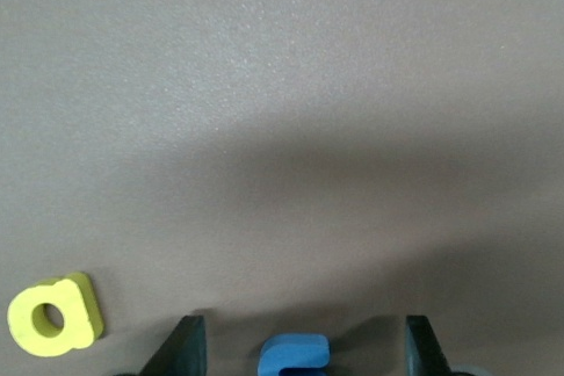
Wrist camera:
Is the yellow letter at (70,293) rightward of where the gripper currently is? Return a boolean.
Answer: false
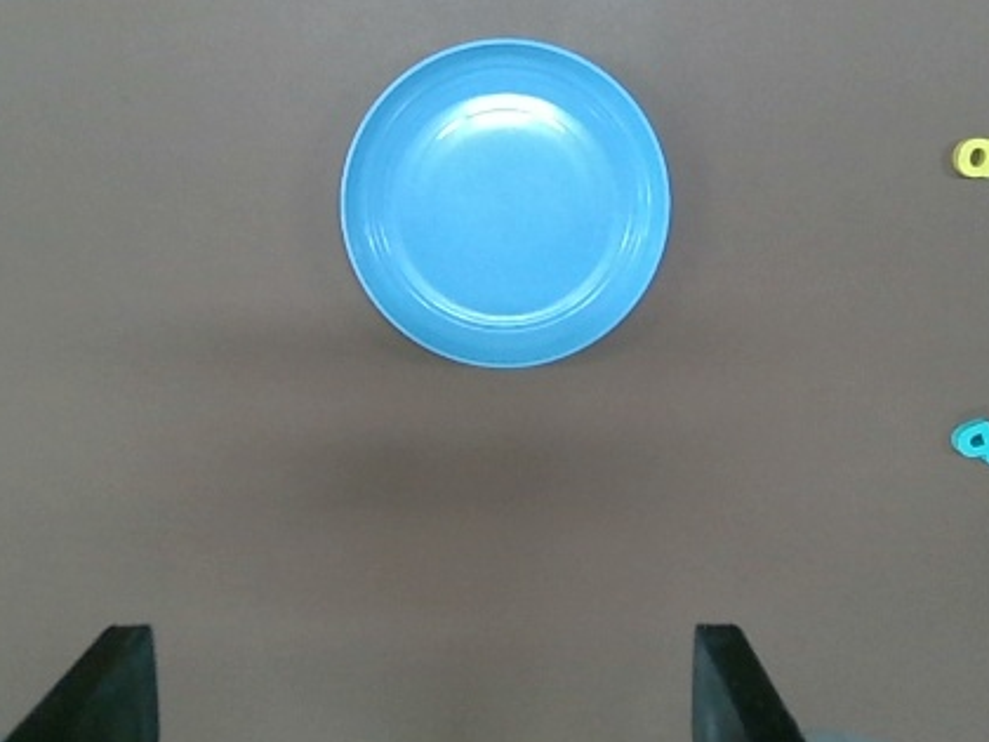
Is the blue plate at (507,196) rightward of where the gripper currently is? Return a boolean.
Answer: true
